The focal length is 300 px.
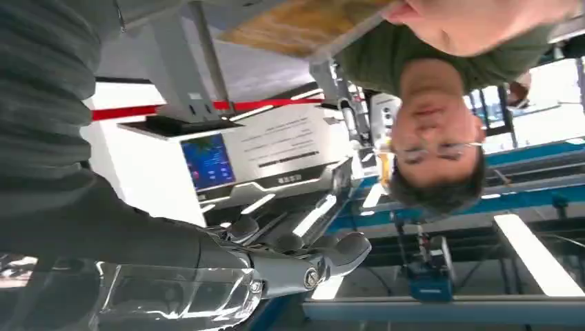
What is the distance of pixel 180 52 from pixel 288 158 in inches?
204.81

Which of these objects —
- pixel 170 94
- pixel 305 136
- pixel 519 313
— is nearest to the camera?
pixel 170 94

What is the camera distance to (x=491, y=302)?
1.88 meters

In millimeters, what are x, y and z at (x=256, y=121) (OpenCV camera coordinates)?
(-813, -997, 6436)

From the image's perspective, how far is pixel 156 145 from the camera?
3.37 meters

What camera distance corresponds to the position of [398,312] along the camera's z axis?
2.11 meters

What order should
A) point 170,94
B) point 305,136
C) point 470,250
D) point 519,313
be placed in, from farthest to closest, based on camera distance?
point 305,136, point 470,250, point 519,313, point 170,94

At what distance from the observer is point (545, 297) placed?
1.80 meters

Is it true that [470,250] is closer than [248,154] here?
Yes

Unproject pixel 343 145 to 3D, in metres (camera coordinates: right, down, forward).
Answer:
(1.062, -0.468, 6.343)

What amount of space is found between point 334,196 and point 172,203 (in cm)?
248.2

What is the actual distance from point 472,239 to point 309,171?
12.988 feet

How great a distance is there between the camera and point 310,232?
423.3cm

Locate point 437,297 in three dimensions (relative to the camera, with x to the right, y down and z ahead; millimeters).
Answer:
(899, 816, 1855)

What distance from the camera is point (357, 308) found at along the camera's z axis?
2256mm

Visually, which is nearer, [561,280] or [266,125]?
[561,280]

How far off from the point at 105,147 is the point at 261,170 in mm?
3840

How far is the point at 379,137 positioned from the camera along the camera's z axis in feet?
6.18

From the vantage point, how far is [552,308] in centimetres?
174.4

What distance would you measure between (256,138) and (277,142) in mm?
459

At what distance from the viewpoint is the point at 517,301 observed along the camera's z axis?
6.017ft

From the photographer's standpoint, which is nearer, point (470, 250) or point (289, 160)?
point (470, 250)

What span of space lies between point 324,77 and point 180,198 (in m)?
2.17
